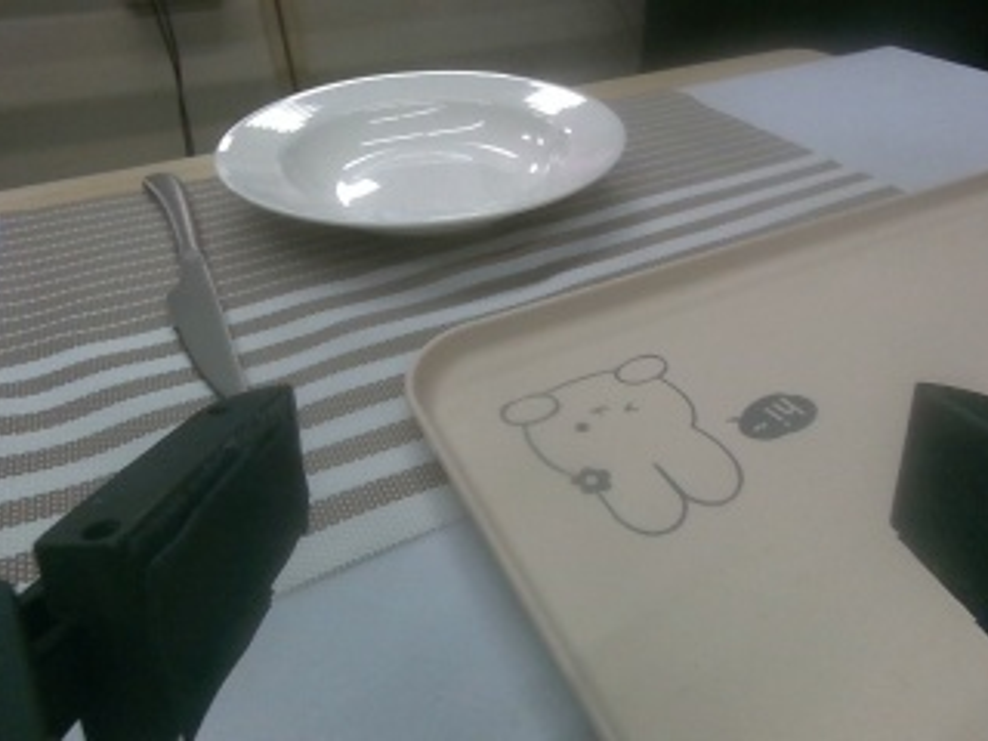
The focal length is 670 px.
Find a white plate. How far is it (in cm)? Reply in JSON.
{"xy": [412, 152], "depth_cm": 39.8}
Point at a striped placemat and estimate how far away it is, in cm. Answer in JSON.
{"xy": [341, 297], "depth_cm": 29.1}
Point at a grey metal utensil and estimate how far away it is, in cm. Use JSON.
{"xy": [196, 304], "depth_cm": 28.2}
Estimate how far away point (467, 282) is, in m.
0.300
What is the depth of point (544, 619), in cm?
16.2
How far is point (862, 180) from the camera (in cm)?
38.7
